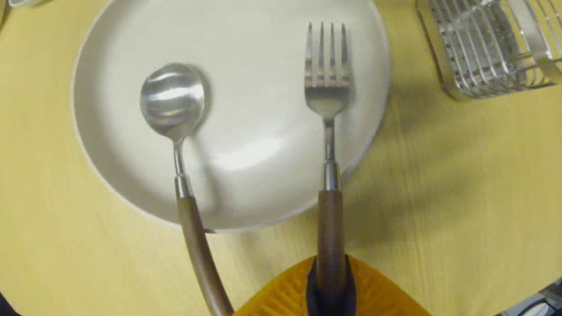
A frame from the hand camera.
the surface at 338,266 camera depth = 109 millimeters.
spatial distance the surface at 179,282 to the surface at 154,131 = 124 millimeters.
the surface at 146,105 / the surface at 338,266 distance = 149 millimeters.
